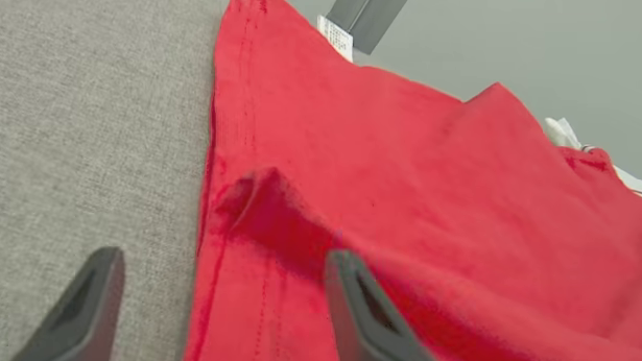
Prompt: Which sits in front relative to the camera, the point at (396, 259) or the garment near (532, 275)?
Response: the point at (396, 259)

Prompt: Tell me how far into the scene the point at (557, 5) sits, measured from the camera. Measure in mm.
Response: 653 mm

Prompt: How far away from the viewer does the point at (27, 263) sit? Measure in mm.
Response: 114 mm

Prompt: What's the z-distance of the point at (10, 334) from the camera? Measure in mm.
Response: 101 mm

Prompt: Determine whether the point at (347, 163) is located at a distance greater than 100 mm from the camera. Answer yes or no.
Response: yes

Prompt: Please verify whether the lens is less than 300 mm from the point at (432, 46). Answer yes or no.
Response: no

